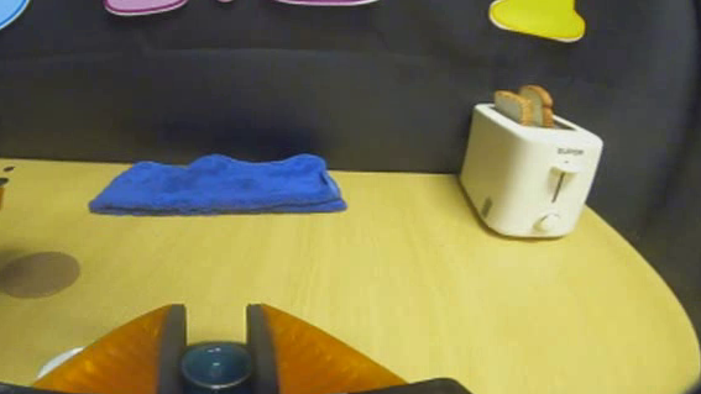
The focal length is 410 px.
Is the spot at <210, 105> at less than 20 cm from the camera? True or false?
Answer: False
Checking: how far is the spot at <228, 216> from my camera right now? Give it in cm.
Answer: 48.6 cm
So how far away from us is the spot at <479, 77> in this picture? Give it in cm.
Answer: 54.6 cm
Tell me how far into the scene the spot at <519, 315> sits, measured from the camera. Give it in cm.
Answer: 35.1 cm
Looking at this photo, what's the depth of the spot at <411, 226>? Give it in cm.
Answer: 50.1 cm
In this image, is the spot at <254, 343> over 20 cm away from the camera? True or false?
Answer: False
